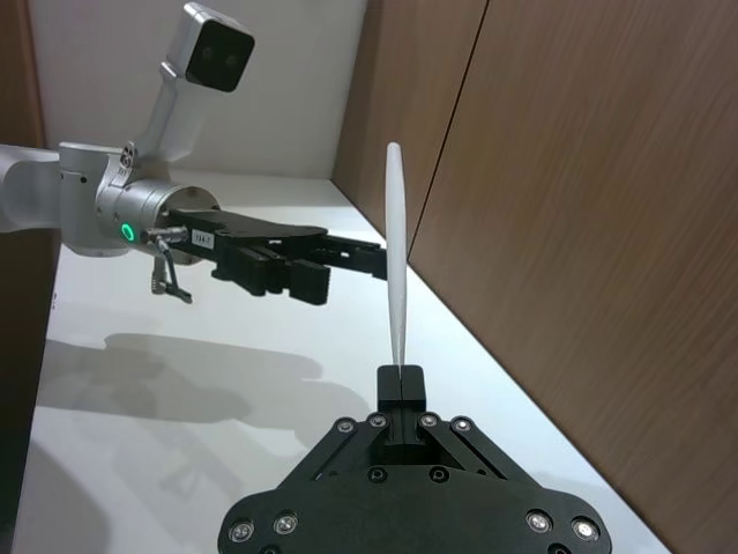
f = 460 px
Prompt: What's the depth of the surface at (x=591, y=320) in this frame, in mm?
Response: About 480 millimeters.

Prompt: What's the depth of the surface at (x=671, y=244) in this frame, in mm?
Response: About 403 millimeters.

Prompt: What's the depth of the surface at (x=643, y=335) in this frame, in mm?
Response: About 430 millimeters.

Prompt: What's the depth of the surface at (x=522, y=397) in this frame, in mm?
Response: About 564 millimeters.

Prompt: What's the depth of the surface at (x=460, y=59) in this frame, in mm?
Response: About 642 millimeters.

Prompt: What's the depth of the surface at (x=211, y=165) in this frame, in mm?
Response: About 939 millimeters.

